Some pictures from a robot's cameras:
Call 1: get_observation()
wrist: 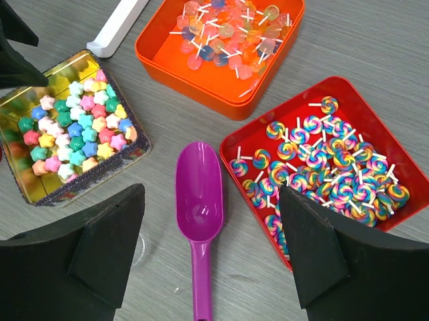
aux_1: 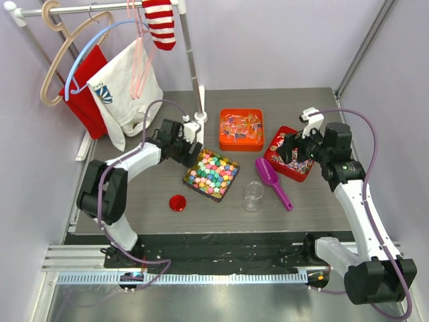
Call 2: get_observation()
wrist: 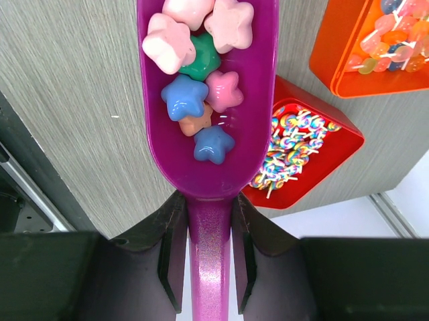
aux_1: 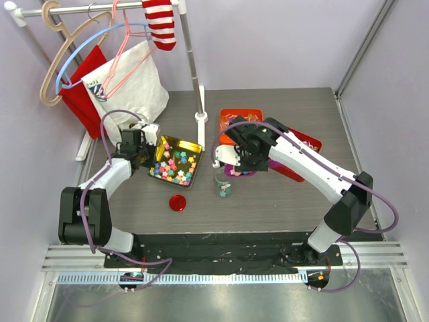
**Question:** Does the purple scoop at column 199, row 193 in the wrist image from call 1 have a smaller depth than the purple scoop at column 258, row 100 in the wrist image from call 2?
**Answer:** no

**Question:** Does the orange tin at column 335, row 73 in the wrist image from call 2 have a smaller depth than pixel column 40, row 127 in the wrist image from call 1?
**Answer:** yes

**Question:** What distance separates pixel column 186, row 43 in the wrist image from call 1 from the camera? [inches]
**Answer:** 16.2in

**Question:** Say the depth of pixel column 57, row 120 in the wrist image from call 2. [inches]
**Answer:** 11.6in

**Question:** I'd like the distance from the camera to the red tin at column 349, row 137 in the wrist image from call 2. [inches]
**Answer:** 15.7in

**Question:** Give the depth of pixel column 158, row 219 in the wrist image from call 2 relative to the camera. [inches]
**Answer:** 3.7in

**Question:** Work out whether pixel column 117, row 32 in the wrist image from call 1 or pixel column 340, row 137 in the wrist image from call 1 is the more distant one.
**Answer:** pixel column 117, row 32 in the wrist image from call 1

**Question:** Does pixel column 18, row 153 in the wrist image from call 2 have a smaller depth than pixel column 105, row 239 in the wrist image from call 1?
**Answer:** no

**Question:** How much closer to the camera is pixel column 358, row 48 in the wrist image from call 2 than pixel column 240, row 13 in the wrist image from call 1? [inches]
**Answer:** 3.4in

